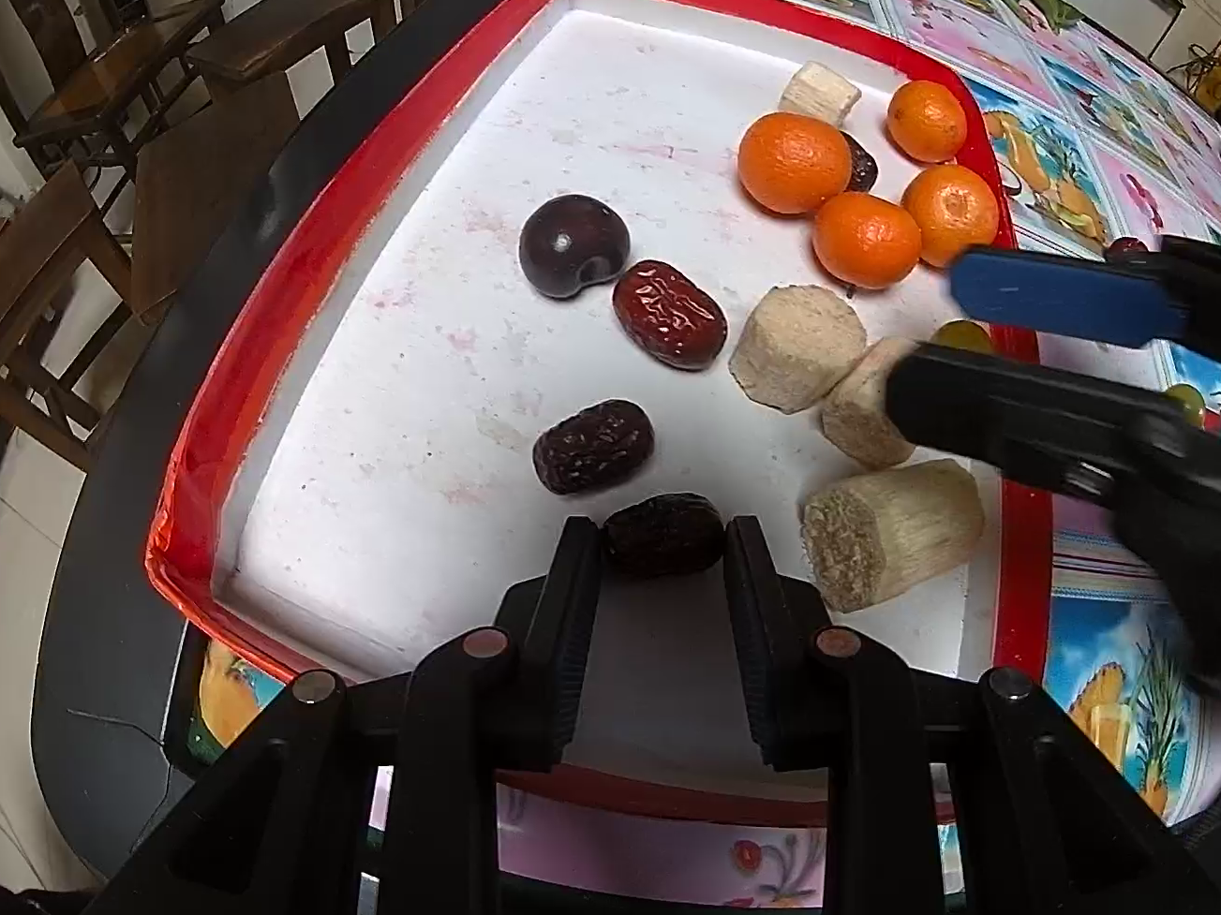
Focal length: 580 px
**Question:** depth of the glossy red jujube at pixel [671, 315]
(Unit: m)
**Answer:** roughly 0.141 m

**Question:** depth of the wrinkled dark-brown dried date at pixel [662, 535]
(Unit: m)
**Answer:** roughly 0.117 m

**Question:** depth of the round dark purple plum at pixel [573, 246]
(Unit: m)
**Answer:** roughly 0.144 m

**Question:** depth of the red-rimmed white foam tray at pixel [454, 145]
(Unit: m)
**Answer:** roughly 0.184 m

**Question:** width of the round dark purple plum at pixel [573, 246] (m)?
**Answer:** roughly 0.030 m

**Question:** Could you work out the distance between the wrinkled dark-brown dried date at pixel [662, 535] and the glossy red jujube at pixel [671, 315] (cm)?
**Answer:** roughly 5.4 cm

